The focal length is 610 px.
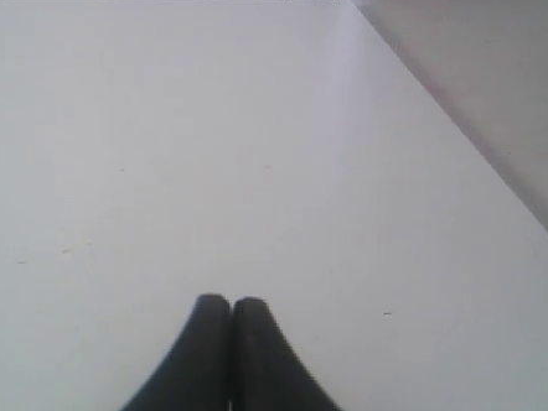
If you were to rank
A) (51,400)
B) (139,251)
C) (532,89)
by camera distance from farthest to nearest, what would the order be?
1. (532,89)
2. (139,251)
3. (51,400)

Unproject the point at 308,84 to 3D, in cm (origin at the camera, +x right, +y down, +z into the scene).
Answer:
(3.0, -10.6, 53.5)

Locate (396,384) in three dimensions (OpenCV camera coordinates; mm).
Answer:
(57, 85, 301)

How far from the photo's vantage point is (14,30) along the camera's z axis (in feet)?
1.93

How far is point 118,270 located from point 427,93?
1.055 feet

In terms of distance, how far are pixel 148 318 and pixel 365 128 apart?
9.65 inches

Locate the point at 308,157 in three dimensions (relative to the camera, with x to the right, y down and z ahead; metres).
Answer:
(0.025, -0.035, 0.446)

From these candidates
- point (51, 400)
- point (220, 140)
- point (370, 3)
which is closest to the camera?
point (51, 400)

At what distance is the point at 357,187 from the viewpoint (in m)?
0.42

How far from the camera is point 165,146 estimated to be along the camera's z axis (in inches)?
17.52

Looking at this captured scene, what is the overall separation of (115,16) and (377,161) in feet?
1.13

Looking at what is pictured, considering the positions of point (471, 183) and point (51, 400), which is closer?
point (51, 400)

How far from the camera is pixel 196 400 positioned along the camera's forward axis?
77mm

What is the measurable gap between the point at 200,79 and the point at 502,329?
321mm

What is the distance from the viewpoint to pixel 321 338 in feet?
1.04

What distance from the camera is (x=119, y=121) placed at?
0.47 meters

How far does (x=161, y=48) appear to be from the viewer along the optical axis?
0.57m

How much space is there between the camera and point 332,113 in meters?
0.50

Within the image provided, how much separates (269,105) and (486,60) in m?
0.27

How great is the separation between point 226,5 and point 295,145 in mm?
286

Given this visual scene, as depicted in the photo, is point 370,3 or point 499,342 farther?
point 370,3

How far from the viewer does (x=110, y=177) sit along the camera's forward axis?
1.351 ft

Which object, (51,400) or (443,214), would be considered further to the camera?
(443,214)
